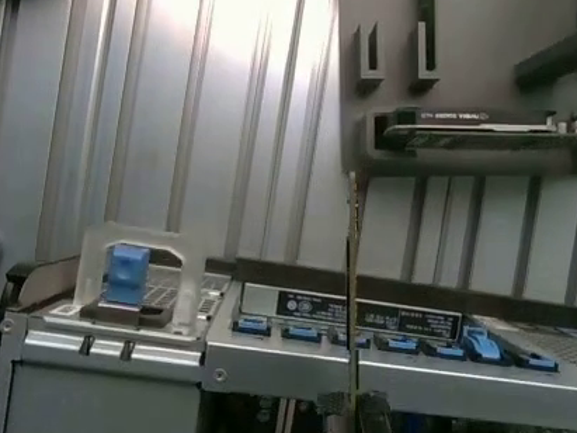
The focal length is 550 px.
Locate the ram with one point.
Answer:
[353, 284]

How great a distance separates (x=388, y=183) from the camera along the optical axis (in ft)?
1.213

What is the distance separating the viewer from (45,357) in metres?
0.197

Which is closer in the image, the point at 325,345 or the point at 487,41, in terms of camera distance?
the point at 325,345

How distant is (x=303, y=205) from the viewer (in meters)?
0.366

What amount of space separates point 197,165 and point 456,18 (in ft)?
0.645

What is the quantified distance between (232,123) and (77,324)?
0.638 feet

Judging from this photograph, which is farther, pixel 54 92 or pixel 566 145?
pixel 54 92

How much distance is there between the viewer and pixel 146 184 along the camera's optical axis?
36.2cm

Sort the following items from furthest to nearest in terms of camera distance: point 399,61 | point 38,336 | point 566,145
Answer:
point 399,61, point 566,145, point 38,336

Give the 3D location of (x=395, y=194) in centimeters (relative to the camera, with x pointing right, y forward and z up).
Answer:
(7.2, 37.0, 1.5)

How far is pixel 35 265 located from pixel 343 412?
13.5 centimetres

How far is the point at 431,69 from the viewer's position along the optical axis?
340mm

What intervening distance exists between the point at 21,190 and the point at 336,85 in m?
0.212

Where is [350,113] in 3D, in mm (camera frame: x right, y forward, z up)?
(41, 361, 68)

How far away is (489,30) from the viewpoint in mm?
361

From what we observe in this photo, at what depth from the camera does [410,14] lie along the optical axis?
35.8 cm

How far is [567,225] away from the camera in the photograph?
0.375 metres
